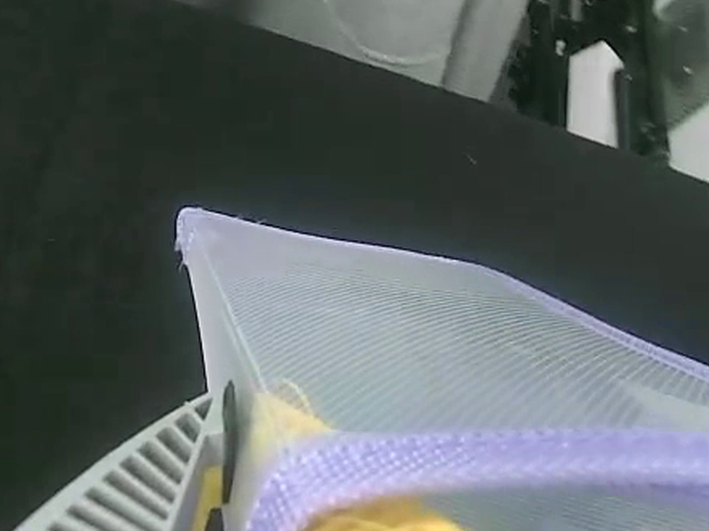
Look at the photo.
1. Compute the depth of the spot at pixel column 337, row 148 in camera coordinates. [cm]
around 37.6 cm
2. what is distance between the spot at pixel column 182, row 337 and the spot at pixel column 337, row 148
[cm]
around 13.1 cm
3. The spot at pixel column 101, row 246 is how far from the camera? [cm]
around 31.5 cm
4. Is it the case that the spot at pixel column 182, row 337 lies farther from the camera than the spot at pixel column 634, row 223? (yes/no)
no
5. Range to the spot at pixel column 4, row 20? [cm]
around 34.8 cm
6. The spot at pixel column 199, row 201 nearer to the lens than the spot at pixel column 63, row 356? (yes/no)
no
